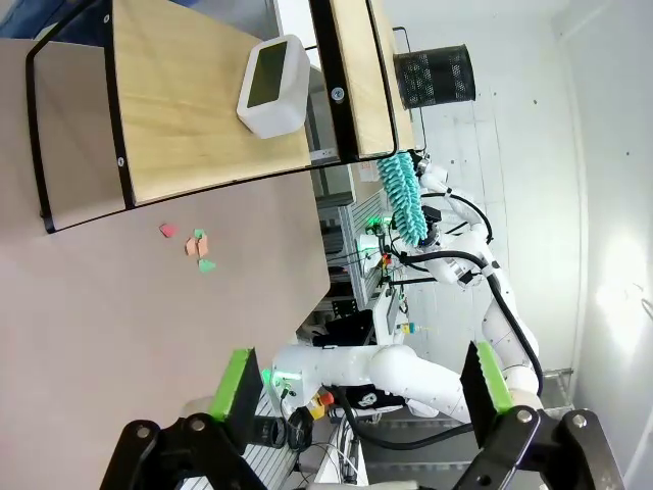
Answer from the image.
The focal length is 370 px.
(1) What's the distance between the spot at pixel (595,321) and the spot at pixel (270,442)?
A. 581 cm
B. 338 cm
C. 196 cm
Solution: B
(2) Has the spot at pixel (146,216) got more than 20 cm of space between it and the camera?
A. No
B. Yes
Solution: B
(3) What's the distance to the spot at pixel (595,321) from the camera position?
A. 172 cm
B. 284 cm
Solution: B
